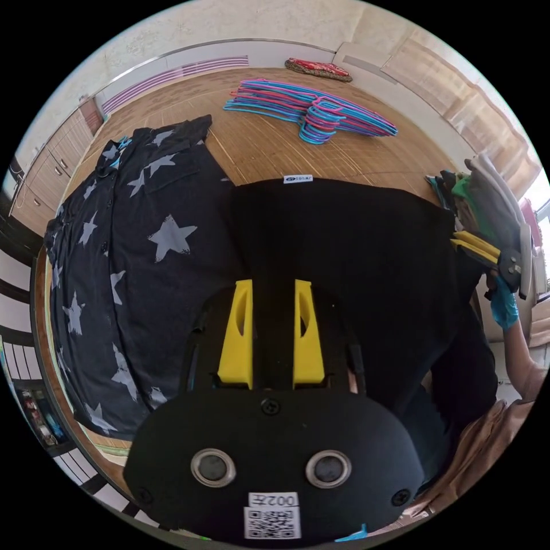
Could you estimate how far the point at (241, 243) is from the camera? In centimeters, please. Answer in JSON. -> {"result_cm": 21.2}
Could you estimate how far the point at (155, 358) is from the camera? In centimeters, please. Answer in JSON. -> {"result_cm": 15.9}
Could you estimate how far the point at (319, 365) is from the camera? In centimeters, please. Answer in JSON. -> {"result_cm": 6.5}
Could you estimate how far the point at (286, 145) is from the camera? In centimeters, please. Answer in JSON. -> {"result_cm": 28.6}
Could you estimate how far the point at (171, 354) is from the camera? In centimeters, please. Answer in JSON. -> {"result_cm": 16.6}
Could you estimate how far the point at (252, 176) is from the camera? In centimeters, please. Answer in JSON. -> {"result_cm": 25.0}
